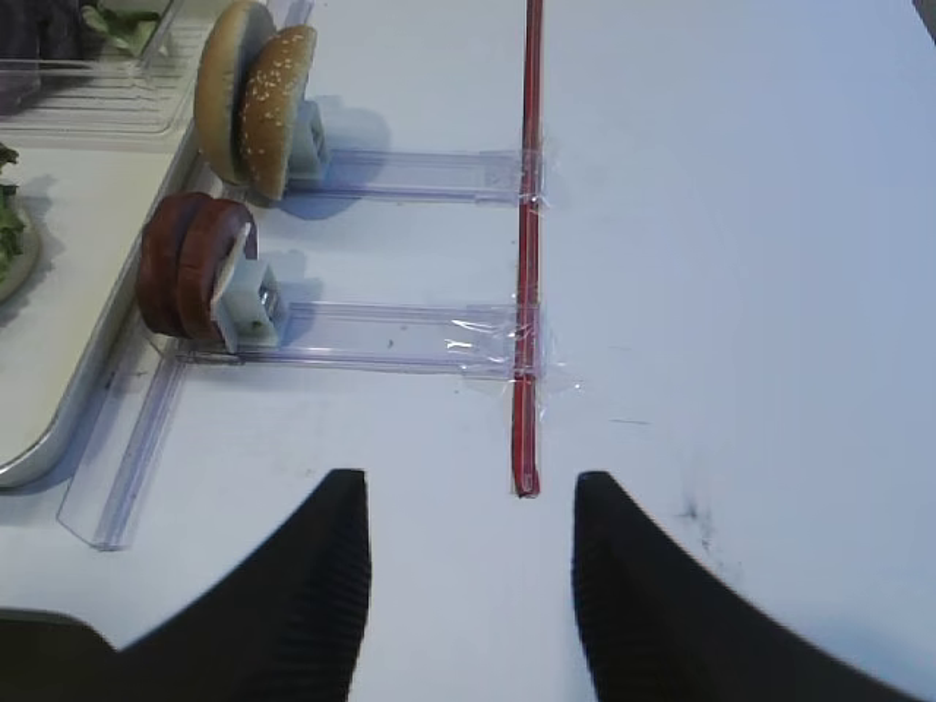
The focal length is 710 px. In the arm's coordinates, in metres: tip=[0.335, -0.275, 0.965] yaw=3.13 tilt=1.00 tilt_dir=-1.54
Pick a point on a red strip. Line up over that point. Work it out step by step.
Red strip: pixel (525, 367)
Spot straight below the gripper: (493, 697)
Error right in the image ≈ 0.017 m
Error up in the image ≈ 0.138 m
Image right, in the arm's axes = (cos(yaw), sin(yaw)) = (cos(3.13), sin(3.13)) = (-1.000, 0.012)
Image up, in the arm's axes = (-sin(yaw), cos(yaw)) = (-0.012, -1.000)
Move = error right × image right + error up × image up = 0.017 × (-1.000, 0.012) + 0.138 × (-0.012, -1.000) = (-0.019, -0.138) m
Goal = tip + move = (0.335, -0.275) + (-0.019, -0.138) = (0.316, -0.413) m
Length of the move = √((-0.019)² + (-0.138)²) = 0.139 m
Lined up to begin with (within 0.02 m)? 0.139 ≥ 0.02, so no
